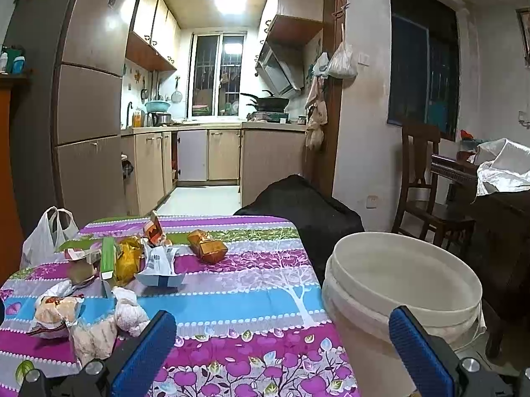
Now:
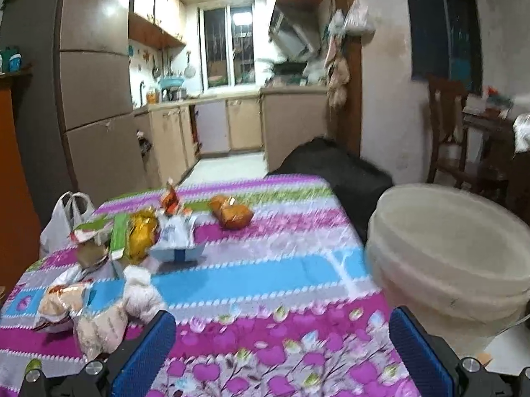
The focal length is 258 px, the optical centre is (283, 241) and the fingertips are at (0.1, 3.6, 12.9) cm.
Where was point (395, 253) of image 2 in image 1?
[345, 291]
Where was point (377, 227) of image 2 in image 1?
[332, 269]
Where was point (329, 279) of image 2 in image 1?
[289, 310]
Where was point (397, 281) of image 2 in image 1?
[346, 314]
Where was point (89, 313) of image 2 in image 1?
[84, 324]
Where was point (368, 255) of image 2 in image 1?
[324, 292]
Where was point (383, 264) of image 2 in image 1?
[335, 300]
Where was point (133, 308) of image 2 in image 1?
[124, 323]
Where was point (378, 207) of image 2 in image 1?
[334, 251]
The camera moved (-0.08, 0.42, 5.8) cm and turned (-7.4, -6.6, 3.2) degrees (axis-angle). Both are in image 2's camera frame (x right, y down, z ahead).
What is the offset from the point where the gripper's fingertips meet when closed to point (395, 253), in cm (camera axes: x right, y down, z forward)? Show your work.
In image 1: (345, 291)
Lens distortion: too large to triangulate
Depth by eye ≈ 24.1 cm
Right of the camera ≈ 11.2 cm
Down from the camera ≈ 1.2 cm
Offset = (right, down, depth) − fingertips = (11.2, 1.2, 24.1) − (0.1, 3.6, 12.9) = (11.1, -2.4, 11.2) cm
Would closing now pinch that exact spot? no
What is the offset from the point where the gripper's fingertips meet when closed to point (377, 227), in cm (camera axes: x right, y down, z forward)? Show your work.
In image 1: (332, 269)
Lens distortion: too large to triangulate
Depth by eye ≈ 27.9 cm
Right of the camera ≈ 10.7 cm
Down from the camera ≈ -1.6 cm
Offset = (right, down, depth) − fingertips = (10.7, -1.6, 27.9) − (0.1, 3.6, 12.9) = (10.6, -5.2, 15.0) cm
Would closing now pinch that exact spot? no
